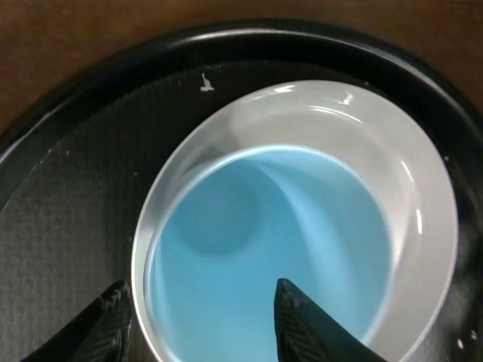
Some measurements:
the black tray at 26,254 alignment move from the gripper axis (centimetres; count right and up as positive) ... [-9.0, -3.4]
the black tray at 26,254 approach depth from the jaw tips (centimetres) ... 6.1
